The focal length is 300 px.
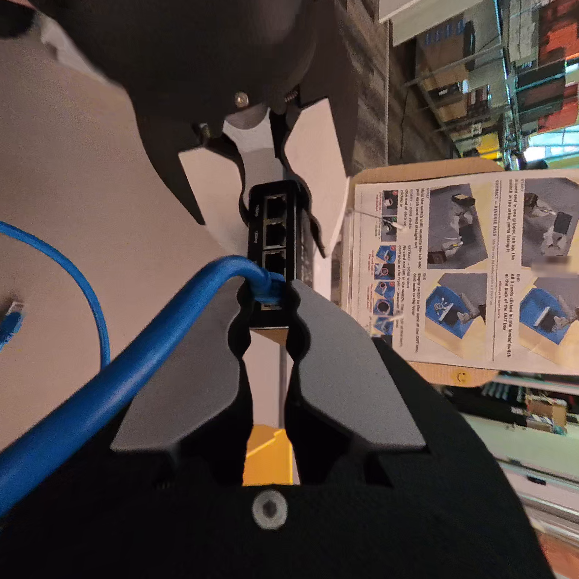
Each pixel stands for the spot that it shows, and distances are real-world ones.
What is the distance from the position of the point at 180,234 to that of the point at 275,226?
0.966ft

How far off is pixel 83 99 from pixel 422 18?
12.094 feet

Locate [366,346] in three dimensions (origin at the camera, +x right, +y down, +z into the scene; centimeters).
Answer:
(2.3, 1.7, 9.2)

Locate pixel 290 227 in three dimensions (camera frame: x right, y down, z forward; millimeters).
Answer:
(-1, -32, 161)

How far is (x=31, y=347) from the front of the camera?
11.24 inches

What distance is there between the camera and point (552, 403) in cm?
454.2

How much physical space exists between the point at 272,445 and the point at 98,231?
1.266ft

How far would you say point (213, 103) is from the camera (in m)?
0.129

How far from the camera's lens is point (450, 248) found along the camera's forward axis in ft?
1.555

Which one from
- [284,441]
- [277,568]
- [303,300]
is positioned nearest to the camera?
[277,568]

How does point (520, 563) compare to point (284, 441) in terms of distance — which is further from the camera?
point (284, 441)

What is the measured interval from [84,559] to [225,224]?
0.150 meters

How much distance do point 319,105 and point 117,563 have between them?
162mm

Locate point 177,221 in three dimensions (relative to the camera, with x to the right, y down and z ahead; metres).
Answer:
(-0.157, -0.093, 0.415)

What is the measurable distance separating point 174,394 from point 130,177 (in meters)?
0.372

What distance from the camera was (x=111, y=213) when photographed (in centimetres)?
34.7

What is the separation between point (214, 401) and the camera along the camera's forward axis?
0.235 feet

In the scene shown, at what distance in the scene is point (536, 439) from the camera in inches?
151.25

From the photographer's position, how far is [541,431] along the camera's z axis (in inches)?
158.23

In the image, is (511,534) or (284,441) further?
(284,441)

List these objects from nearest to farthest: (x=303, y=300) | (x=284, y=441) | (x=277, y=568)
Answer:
1. (x=277, y=568)
2. (x=303, y=300)
3. (x=284, y=441)

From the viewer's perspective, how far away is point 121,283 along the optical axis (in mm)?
354

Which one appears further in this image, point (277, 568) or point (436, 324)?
point (436, 324)
